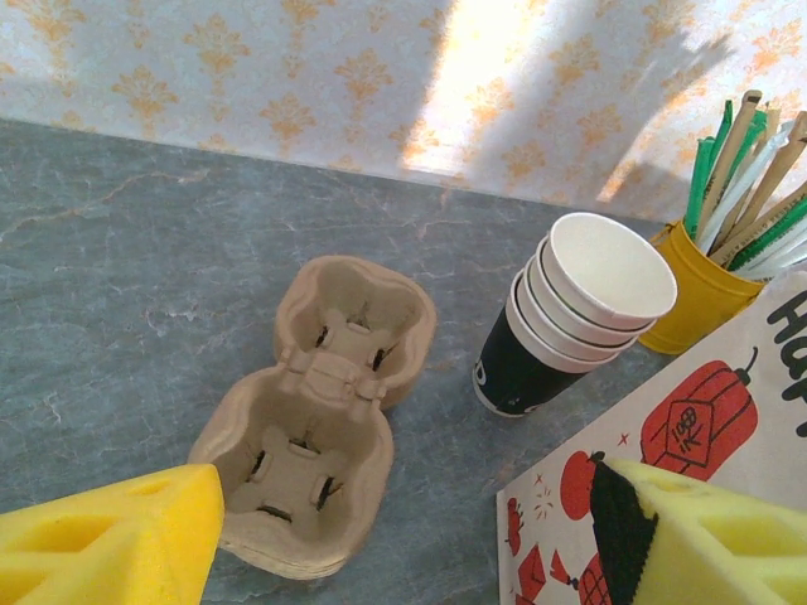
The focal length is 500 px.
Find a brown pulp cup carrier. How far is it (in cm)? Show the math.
Pixel: (298, 437)
Endpoints: (251, 564), (371, 262)
Size in pixels = sqrt((371 - 251)^2 + (564 - 262)^2) = 325 px
Actual size: about 21.4 cm
Depth = focal length * actual size / size in pixels = 500 * 21.4 / 325 = 32.9 cm
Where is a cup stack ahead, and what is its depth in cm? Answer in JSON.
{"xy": [595, 286], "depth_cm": 30.9}
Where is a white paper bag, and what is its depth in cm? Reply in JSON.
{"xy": [719, 419], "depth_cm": 18.3}
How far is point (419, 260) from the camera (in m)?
0.501
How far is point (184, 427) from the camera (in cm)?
33.7
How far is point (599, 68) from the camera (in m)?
0.530
